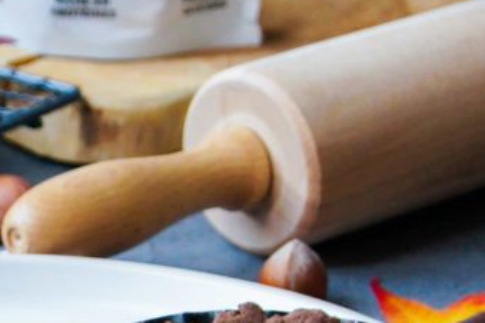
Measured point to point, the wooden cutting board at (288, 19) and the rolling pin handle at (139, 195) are 18 cm apart.
